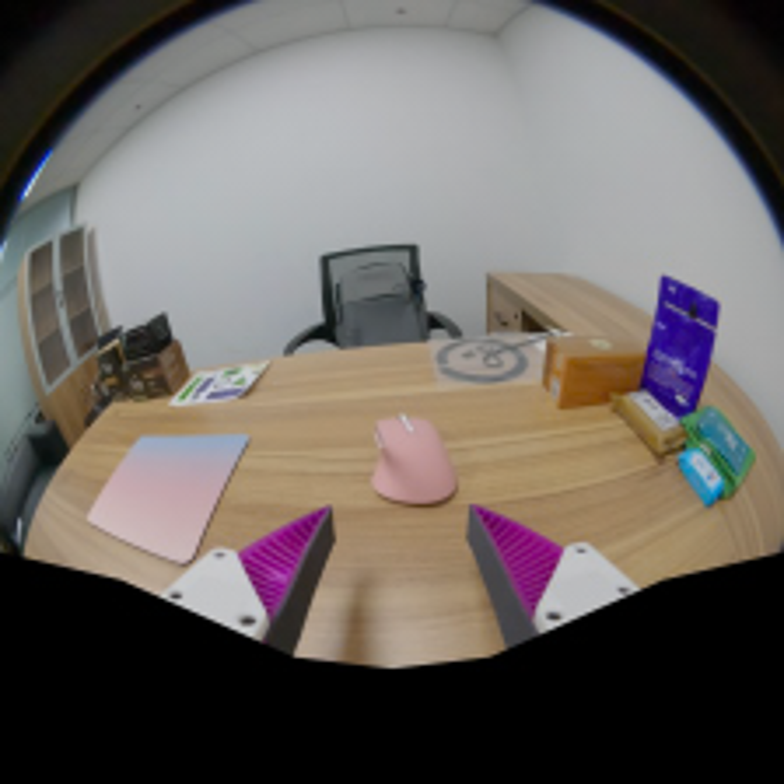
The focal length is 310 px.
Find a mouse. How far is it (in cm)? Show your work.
Pixel: (414, 467)
Edges: (379, 458), (446, 458)
Size in the image = 446 - 379 = 67 px
Actual size ≈ 6.4 cm
Depth = focal length · actual size / size in the image = 310 · 6.4 / 67 = 29.6 cm
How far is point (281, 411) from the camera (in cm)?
43.5
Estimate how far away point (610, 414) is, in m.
0.337
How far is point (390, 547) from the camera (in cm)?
23.3
